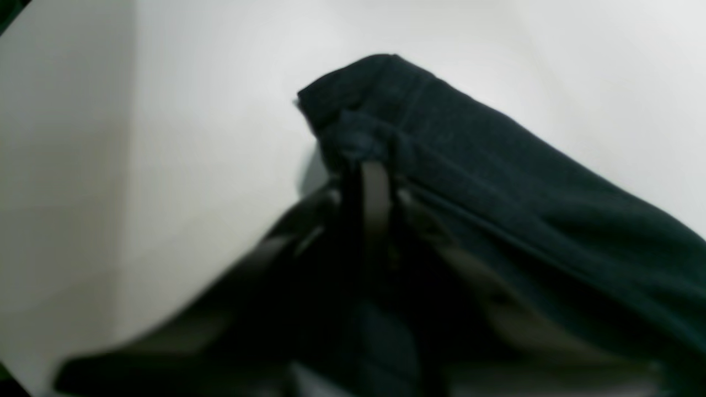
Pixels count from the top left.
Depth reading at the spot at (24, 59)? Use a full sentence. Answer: The camera sees the spot at (24, 59) at a depth of 129 millimeters.
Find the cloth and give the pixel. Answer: (496, 182)
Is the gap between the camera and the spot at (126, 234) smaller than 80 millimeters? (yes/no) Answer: no
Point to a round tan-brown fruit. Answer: I can't spot any round tan-brown fruit.
